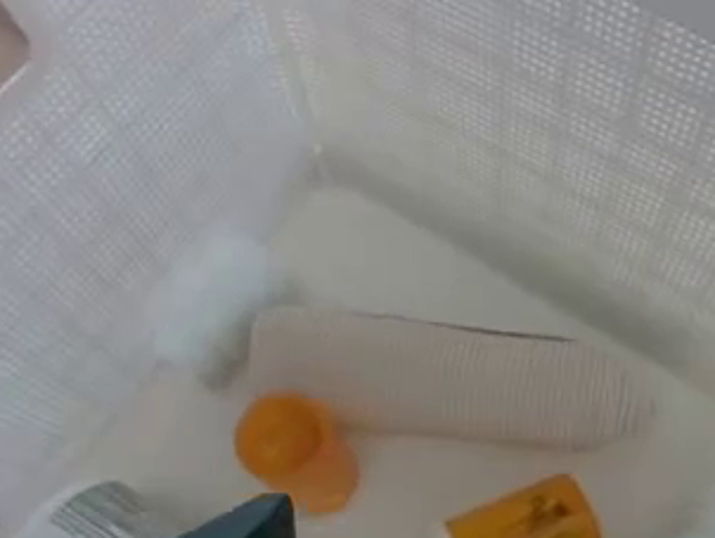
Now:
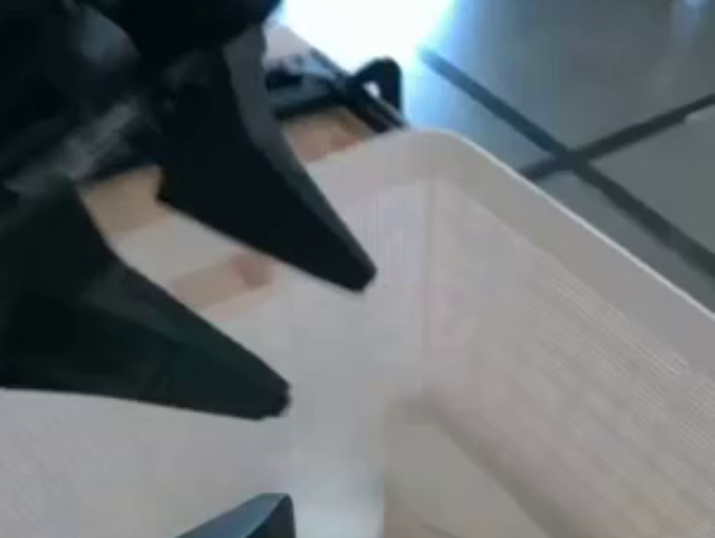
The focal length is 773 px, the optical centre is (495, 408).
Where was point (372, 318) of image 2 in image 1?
[212, 68]
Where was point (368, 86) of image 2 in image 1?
out of view
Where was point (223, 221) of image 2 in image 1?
moved
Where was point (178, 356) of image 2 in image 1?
moved
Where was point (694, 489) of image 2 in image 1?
[684, 186]
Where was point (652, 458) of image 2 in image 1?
[621, 159]
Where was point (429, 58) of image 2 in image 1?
out of view
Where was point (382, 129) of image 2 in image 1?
out of view
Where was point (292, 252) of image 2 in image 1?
moved
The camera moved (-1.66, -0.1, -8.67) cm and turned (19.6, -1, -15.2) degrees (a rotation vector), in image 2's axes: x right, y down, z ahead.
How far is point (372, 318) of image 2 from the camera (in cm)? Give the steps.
Match in image 1: (212, 68)
Lens distortion: small
Without the rotation = (212, 68) rotated by (-19.6, 1, 15.2) degrees = (309, 298)
Shift in x = 309 - 372 = -63 px
Pixels from centre = 309 - 495 = -186 px
Depth = (focal length * move right - pixels from centre * move ahead) / shift = (773 * (-1.66) - (-186) * (-8.67)) / (-63) = (-1283.18 - 1612.62) / (-63) = -2895.8 / (-63) = 46.0 cm
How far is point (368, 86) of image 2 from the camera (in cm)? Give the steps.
Match in image 1: out of view, so can't triangulate
Depth by eye ≈ 81.1 cm
